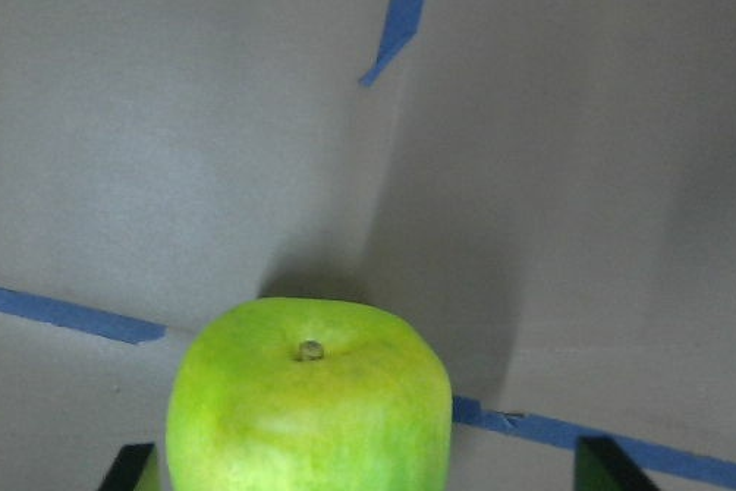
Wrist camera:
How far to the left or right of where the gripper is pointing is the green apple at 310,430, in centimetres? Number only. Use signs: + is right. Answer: -1.3
